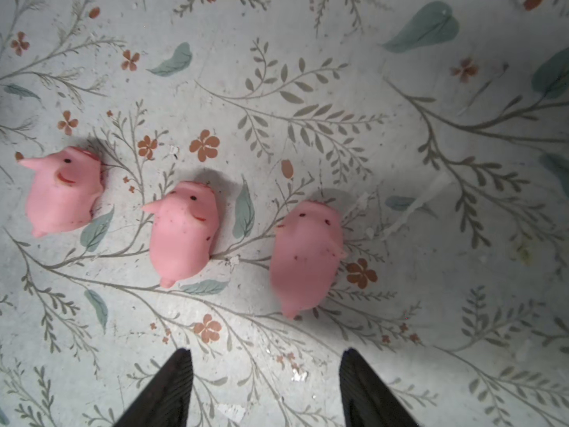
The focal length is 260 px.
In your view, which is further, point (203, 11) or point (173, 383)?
point (203, 11)

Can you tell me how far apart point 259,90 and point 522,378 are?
7.06 inches

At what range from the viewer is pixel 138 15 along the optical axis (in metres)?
0.15

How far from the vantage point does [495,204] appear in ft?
0.42

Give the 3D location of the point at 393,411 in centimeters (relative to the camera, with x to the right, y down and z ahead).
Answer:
(2.6, 4.5, 6.6)

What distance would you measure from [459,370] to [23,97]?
0.949 feet

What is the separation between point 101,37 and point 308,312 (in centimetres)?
19.3

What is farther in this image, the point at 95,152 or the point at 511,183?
the point at 95,152

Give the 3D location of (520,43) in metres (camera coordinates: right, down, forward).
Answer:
(0.106, -0.072, 0.126)

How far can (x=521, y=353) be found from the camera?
127 millimetres

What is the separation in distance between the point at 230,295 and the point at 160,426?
0.252ft

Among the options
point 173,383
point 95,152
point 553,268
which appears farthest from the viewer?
point 95,152

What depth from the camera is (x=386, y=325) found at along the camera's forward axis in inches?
5.26

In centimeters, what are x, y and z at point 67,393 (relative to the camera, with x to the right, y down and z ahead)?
(-13.7, 10.6, 15.6)

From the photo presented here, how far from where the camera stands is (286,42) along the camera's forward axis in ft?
0.45

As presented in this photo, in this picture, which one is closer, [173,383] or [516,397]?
[173,383]

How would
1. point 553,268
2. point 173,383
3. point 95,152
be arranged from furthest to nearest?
point 95,152, point 553,268, point 173,383

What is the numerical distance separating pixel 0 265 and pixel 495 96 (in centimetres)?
29.9

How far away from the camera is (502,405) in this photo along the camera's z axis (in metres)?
0.13

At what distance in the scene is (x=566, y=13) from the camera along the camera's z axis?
12.4 cm

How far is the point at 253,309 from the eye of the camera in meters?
0.14

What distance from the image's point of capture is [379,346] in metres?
0.13

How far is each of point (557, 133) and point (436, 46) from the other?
0.209ft
